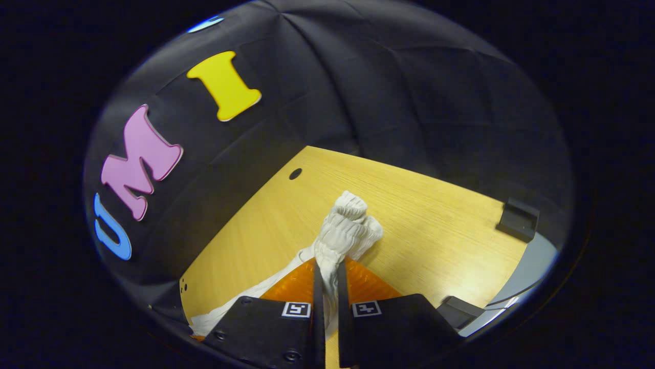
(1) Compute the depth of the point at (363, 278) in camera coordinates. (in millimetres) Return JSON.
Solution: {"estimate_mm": 93}
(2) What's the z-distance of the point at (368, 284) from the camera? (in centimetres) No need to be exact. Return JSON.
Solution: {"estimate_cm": 8}
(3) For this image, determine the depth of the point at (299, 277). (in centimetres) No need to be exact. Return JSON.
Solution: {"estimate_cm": 10}
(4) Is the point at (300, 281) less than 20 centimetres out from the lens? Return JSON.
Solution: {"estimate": true}
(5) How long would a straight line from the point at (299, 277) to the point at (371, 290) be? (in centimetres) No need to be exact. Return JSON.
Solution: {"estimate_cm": 5}
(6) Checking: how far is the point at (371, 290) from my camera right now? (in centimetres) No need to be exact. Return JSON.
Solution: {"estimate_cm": 8}
